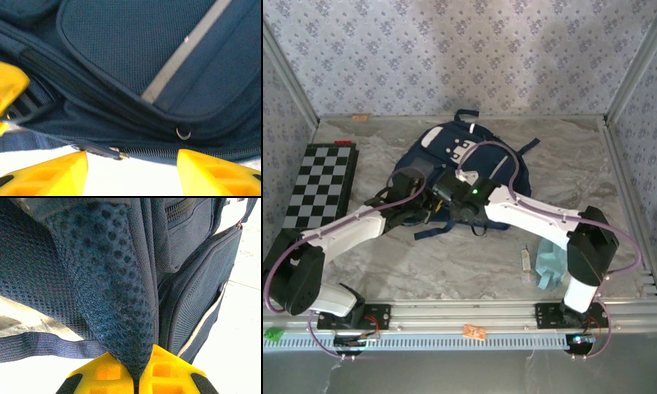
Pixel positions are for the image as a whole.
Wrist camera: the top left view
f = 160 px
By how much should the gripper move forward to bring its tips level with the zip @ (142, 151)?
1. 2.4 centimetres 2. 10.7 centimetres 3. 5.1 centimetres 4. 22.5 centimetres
1
